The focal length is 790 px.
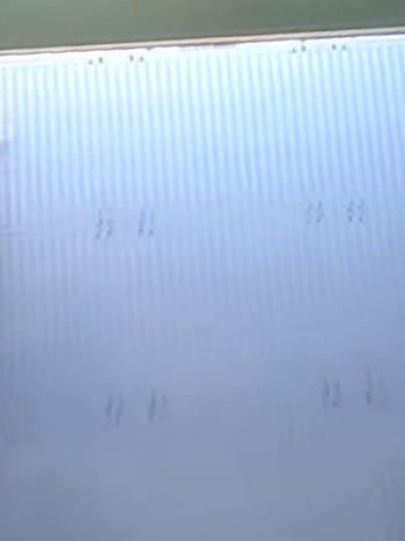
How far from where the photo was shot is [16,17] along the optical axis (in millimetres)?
518

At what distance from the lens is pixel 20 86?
49.4cm

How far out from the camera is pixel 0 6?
20.28 inches

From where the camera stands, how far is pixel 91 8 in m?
0.518

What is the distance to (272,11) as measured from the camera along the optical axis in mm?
519

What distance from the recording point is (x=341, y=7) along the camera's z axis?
1.689 feet
